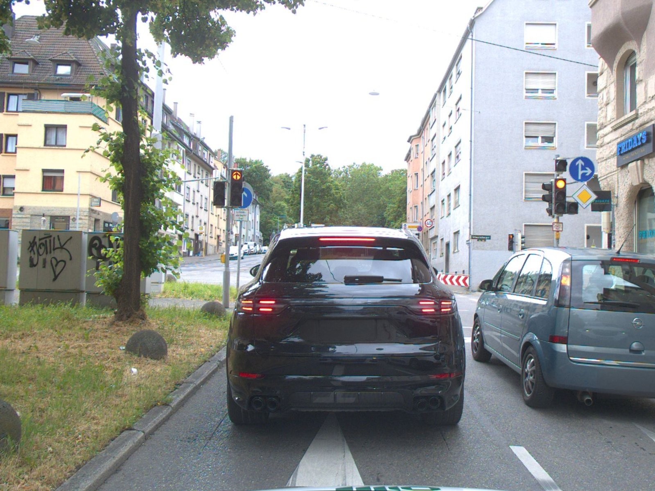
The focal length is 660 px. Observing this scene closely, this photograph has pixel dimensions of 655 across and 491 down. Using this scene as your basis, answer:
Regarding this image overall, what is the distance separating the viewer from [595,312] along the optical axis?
6096mm

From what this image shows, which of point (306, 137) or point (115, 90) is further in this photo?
point (306, 137)

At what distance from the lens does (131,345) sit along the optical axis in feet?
28.2

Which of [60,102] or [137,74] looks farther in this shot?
[60,102]

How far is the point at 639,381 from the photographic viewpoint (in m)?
6.01

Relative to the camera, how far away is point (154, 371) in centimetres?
717

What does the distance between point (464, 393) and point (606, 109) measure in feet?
48.1

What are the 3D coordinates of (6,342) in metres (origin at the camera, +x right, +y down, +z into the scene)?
(-4.07, 1.18, 8.56)

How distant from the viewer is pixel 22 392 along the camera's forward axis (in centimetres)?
588

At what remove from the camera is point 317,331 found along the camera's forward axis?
15.2 ft

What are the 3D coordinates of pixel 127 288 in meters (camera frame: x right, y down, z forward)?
(-2.98, 0.61, 9.97)

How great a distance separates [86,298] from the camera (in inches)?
501

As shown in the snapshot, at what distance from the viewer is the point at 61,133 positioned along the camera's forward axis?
4751 centimetres

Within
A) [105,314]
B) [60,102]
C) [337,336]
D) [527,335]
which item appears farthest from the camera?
[60,102]

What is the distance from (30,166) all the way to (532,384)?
46871mm

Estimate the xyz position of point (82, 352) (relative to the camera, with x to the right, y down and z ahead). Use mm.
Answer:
(-2851, 1182, 7820)

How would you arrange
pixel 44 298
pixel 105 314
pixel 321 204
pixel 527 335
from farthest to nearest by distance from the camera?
pixel 321 204
pixel 44 298
pixel 105 314
pixel 527 335

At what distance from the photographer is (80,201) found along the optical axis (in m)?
46.7

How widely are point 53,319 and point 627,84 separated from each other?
47.5ft

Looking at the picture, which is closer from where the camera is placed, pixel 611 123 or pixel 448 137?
pixel 611 123

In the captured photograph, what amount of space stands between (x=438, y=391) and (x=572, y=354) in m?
1.88

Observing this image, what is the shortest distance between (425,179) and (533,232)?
79.7 feet

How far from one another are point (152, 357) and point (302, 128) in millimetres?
40156
